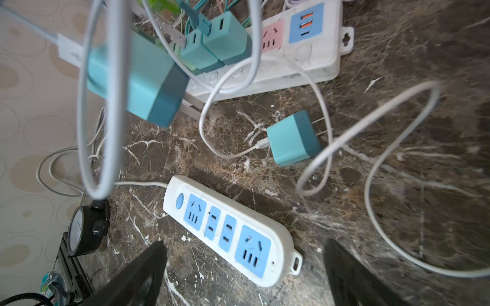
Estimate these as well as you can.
Left or right of the claw is the loose plug at (291, 137)? Reply in plain English.
Answer:
That's right.
In this camera frame, is the loose plug at (291, 137) above or below where the gripper is pointing, i.e. should it move up or down? Reply in plain English.
Answer:
Move up in the image.
Are you pointing at the small strip at (227, 230) closely enough that the miss is under 40 mm? (yes/no)
Answer:
no
Suppose you drive the end effector forward by 110 mm. Would you still come up short of the loose plug at (291, 137)? (yes/no)
Answer:
no
Forward gap along the gripper's axis between gripper tips and the small strip at (227, 230)? I need it in millimeters. Reply in plain English.
Answer:
Still 68 mm.
